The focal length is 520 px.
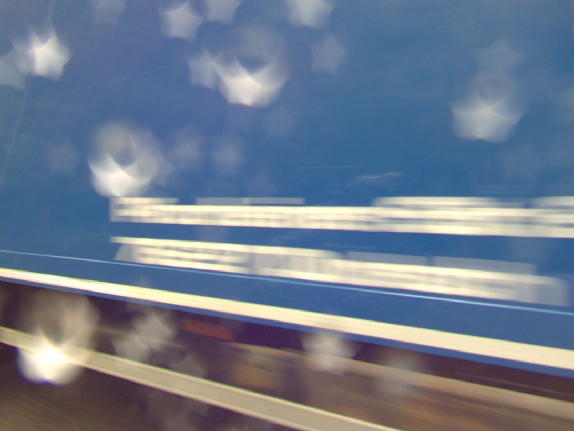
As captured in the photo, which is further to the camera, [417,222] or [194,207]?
[194,207]

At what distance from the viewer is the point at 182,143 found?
2469mm

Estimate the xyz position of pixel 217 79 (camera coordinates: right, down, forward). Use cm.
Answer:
(-30, -58, 225)

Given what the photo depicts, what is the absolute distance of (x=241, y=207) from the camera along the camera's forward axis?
2307mm

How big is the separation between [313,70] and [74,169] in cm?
154

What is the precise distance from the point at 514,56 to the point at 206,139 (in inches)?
47.5

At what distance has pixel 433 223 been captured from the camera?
1898 mm

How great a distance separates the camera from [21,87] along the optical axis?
9.76ft

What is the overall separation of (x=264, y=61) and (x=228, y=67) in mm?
177

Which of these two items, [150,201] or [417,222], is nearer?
[417,222]

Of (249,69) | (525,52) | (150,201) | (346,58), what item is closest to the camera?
(525,52)

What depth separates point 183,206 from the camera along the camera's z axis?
2356 millimetres

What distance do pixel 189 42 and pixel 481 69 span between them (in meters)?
1.22

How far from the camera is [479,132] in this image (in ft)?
6.04

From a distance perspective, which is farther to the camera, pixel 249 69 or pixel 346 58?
pixel 249 69

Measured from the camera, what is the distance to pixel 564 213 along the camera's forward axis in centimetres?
173

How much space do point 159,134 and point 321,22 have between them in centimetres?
94

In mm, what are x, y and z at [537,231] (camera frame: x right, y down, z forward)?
(762, 44, 1757)

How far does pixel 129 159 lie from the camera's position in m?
2.55

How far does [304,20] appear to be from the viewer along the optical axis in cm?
204

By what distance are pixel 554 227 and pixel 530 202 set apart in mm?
97

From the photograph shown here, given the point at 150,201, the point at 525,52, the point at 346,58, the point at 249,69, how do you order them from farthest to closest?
the point at 150,201 > the point at 249,69 > the point at 346,58 > the point at 525,52

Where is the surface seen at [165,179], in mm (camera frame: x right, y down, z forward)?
(-575, -162, 2420)
